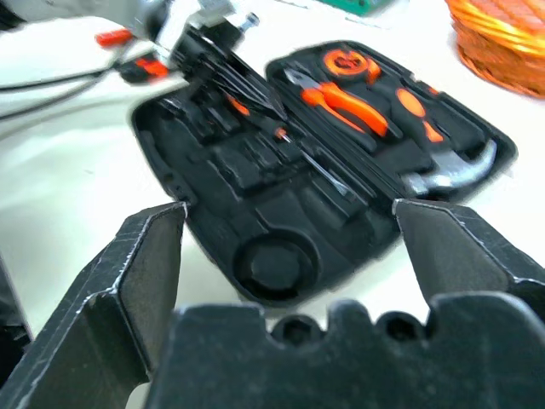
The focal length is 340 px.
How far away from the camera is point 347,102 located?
323mm

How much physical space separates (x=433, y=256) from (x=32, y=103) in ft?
1.336

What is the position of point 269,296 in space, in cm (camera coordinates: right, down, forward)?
(-0.1, 5.8, 20.8)

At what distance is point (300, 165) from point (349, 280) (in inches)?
3.90

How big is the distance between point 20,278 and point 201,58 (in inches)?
8.33

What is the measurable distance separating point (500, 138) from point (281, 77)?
0.212 metres

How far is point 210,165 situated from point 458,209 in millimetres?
231

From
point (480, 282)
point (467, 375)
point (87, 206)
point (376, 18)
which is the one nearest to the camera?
point (467, 375)

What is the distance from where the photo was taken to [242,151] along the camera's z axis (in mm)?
289

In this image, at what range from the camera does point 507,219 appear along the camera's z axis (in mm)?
266

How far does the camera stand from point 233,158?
0.283 m

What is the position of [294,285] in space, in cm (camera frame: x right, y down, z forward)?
(1.5, 5.1, 21.2)

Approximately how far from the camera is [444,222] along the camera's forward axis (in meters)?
0.077

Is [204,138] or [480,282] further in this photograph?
[204,138]

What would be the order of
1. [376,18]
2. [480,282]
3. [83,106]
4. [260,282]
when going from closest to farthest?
[480,282]
[260,282]
[83,106]
[376,18]

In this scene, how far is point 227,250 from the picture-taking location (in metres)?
0.226

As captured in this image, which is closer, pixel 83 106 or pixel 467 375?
pixel 467 375

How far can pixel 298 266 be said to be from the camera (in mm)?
220

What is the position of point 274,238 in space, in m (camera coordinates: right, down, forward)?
(0.003, 0.024, 0.234)

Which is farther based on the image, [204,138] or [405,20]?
[405,20]

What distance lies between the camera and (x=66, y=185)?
27.9cm

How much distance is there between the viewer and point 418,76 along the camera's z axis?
40.1 cm

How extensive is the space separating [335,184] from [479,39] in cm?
25.6
